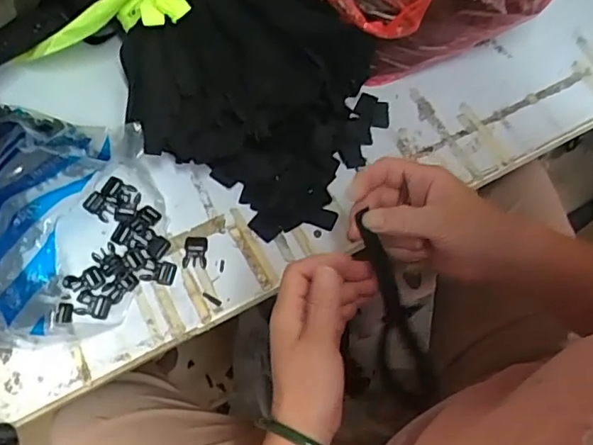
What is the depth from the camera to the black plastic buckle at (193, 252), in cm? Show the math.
Opposite edges: (193, 236), (193, 267)
Physical size parallel to the image plane ≈ 3.0 cm
Apparent size = 267 − 236 = 31 px
Focal length ≈ 570 px
Distance from the camera = focal length × physical size ÷ apparent size = 570 × 3.0 ÷ 31 = 55.2 cm
